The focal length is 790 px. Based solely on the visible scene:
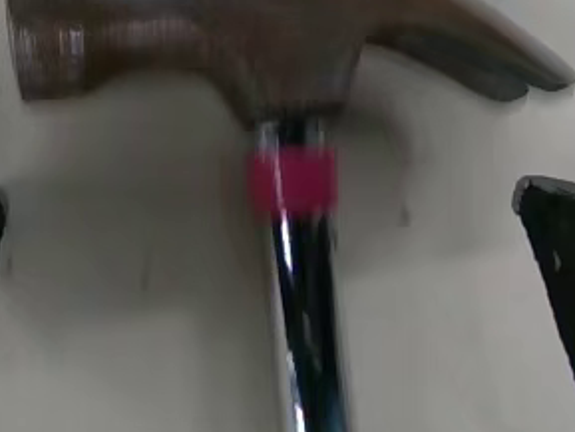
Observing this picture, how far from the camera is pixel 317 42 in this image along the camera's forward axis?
96 mm

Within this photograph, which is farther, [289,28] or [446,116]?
[446,116]

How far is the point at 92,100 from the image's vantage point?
0.108 meters

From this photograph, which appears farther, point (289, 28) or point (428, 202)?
point (428, 202)

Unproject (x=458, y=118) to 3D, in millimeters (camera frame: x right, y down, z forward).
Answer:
(26, -15, 122)

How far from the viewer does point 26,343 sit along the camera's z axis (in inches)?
4.10

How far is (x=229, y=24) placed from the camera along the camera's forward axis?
0.093 metres

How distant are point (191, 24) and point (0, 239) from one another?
3.9cm

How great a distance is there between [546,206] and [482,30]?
2.5cm

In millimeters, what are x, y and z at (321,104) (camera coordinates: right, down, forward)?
(4, -14, 96)

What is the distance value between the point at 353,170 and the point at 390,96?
0.013 meters

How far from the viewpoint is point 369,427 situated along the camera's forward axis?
4.66 inches

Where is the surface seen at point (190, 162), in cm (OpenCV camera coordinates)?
(-1.4, -0.8, 11.2)

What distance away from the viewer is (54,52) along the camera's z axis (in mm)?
89

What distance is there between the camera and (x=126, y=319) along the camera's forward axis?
108mm

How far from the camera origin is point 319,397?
105mm

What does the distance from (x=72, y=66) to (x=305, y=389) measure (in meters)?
0.051

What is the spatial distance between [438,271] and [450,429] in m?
0.023

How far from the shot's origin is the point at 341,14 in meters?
0.097
